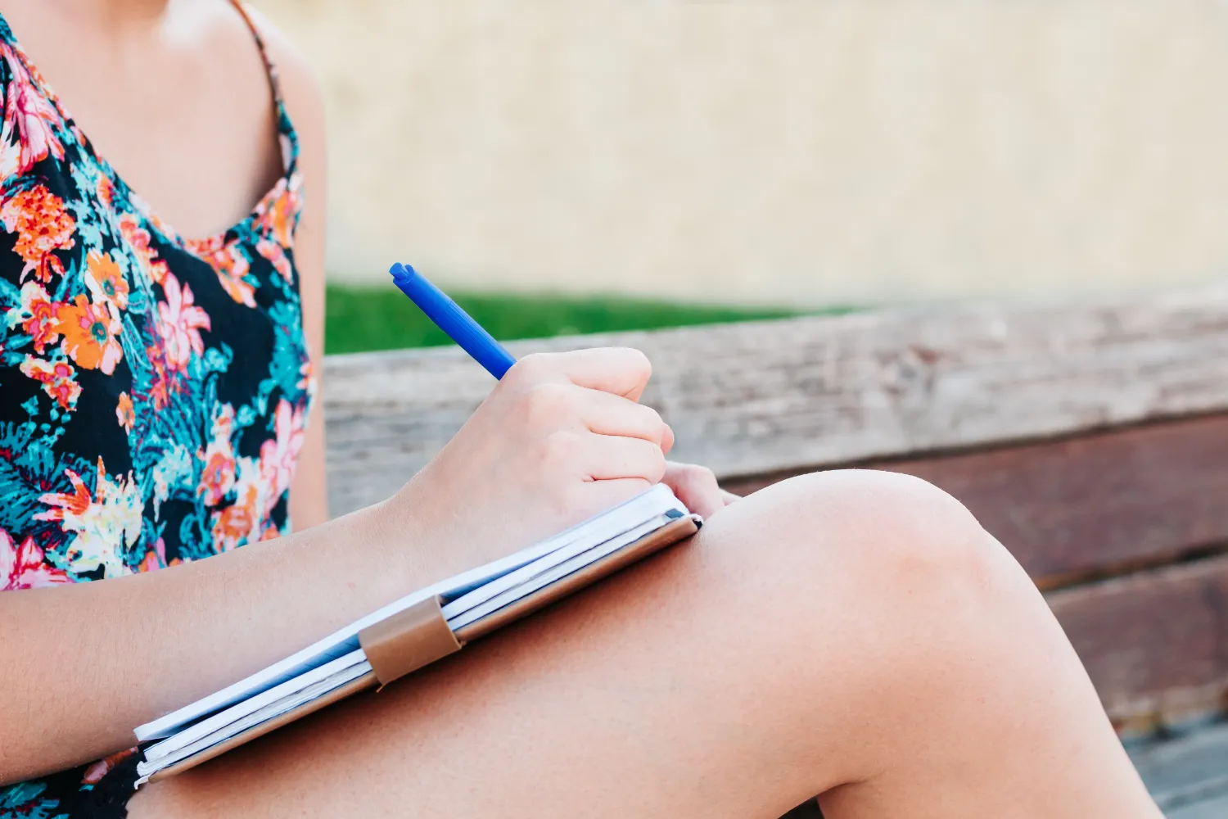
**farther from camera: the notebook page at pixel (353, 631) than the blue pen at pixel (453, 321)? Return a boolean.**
False

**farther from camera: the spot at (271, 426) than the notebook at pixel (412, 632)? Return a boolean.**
True

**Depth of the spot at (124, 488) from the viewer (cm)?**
64.2 cm

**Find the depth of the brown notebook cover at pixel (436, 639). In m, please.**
0.507 m

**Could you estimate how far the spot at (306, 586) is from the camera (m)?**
0.569 m

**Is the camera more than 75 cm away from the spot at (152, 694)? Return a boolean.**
False

